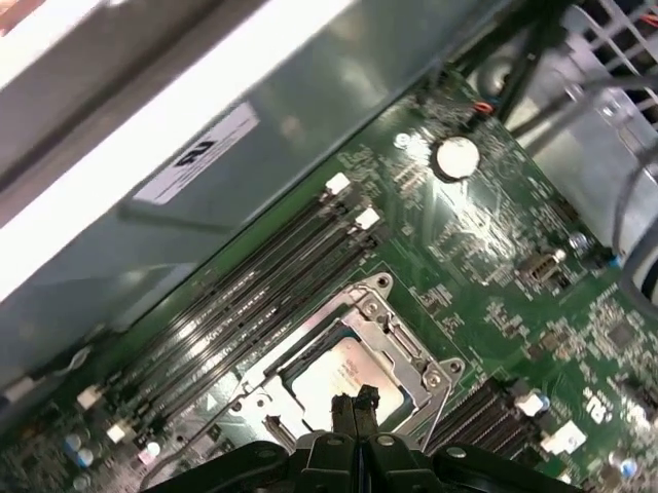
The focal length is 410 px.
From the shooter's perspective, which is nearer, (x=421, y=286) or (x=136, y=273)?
(x=136, y=273)

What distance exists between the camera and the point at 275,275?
0.198 m

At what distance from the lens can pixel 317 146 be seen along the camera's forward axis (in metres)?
0.172

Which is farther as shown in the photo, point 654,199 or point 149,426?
point 654,199

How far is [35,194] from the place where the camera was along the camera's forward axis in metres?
0.049

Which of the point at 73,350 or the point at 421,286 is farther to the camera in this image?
the point at 421,286

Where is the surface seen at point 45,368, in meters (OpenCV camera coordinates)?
(-0.114, 0.047, 0.163)

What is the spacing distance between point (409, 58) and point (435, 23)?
0.062 feet

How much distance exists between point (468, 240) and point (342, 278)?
0.065 meters

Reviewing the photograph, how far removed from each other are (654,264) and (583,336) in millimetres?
55

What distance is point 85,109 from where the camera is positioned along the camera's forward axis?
0.048m

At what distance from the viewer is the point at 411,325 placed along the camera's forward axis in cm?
20.3

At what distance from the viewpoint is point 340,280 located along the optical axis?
200 millimetres

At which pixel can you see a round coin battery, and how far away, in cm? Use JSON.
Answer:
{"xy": [454, 156], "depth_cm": 19.6}

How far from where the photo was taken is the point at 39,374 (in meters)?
0.162

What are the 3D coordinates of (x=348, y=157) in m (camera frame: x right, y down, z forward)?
(0.010, -0.047, 0.201)

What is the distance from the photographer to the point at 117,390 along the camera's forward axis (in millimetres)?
190

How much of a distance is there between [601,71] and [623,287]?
0.372 ft
